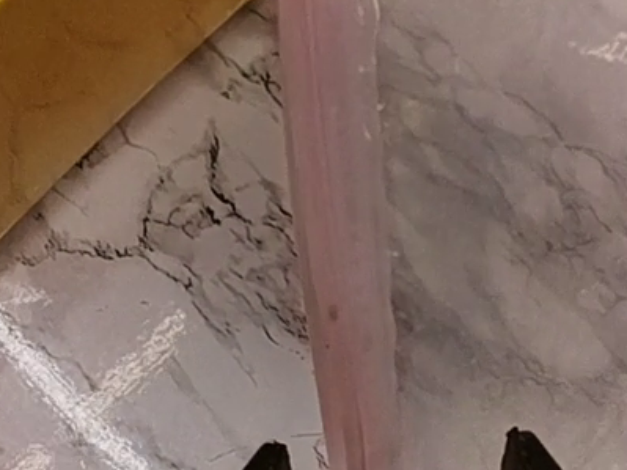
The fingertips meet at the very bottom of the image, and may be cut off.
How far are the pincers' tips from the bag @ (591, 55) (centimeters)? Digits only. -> 18.7
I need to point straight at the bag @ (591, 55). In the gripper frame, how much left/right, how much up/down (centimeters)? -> right by 8.8, up by 4.5
